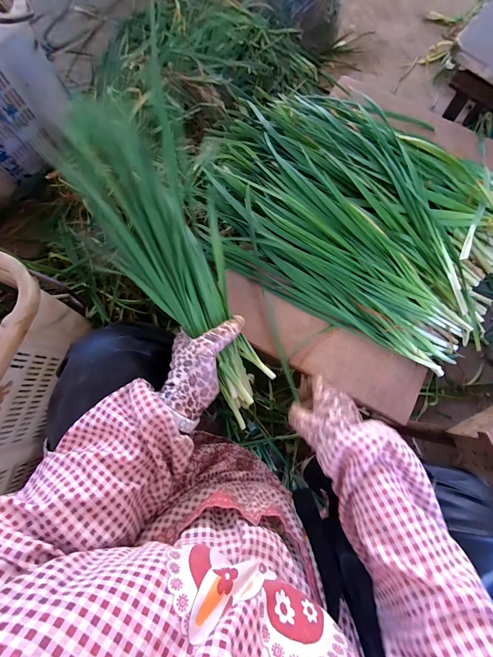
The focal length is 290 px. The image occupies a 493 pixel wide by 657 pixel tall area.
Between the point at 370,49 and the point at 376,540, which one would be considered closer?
the point at 376,540

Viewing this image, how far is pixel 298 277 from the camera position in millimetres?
445

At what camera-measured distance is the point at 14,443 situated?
0.549 meters

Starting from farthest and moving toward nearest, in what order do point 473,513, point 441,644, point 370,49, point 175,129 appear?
point 370,49
point 175,129
point 473,513
point 441,644

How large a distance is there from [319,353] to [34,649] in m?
0.385

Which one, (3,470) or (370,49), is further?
(370,49)

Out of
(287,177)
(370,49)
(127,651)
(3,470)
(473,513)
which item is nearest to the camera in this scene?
(127,651)

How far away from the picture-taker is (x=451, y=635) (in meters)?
0.213

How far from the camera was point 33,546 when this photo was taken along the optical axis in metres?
0.229

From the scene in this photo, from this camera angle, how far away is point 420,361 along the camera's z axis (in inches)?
16.34

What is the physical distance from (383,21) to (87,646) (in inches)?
65.94

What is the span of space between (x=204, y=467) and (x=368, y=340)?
1.010 feet

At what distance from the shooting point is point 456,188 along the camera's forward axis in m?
0.428

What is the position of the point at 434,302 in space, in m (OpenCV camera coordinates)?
(0.270, -0.037, 0.411)

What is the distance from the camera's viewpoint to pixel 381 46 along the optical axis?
40.38 inches

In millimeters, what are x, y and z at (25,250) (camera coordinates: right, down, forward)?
(-661, -232, 856)

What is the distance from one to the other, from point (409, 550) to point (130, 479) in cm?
26.7

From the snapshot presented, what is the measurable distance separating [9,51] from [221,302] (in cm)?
76.8

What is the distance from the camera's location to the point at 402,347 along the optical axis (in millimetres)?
415

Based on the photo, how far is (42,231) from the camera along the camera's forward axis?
2.834ft

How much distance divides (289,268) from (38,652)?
432 millimetres

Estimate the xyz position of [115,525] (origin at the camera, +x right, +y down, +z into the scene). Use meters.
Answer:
(-0.124, 0.186, 0.271)

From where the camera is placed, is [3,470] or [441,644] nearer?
[441,644]
